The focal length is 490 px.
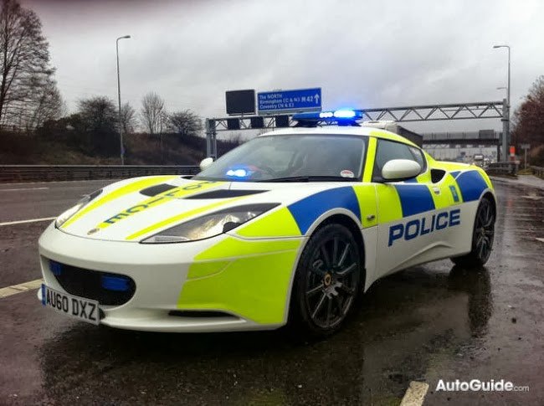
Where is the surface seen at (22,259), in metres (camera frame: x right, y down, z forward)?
(-2.61, 0.59, 5.11)

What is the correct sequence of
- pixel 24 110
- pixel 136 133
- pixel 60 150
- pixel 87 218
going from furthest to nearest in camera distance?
1. pixel 136 133
2. pixel 60 150
3. pixel 24 110
4. pixel 87 218

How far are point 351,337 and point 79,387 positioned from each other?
5.32ft

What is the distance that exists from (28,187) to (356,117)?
15.5 meters

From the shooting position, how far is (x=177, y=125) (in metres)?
65.8

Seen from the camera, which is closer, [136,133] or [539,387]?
[539,387]

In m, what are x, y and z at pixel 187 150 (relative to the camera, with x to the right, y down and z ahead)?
(-11.05, -6.86, 63.69)

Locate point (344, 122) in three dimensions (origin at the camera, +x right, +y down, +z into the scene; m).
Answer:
(0.76, -0.84, 5.15)

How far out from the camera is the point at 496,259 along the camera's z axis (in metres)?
5.48

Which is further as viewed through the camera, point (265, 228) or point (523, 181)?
point (523, 181)

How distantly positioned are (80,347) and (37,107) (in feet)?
128

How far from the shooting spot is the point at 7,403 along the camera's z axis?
2281 mm

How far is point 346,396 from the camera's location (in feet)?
7.85

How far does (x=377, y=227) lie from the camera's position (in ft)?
11.3

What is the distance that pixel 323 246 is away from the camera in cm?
300

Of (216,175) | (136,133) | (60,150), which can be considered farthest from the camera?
(136,133)

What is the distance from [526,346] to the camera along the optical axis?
3.02 m

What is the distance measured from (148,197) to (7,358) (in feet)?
4.14

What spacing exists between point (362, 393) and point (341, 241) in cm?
100

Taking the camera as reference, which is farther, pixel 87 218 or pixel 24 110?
pixel 24 110

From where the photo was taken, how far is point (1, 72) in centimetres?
3384

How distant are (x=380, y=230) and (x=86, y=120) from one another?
51.5 m

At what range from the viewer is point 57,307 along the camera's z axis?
2822 millimetres
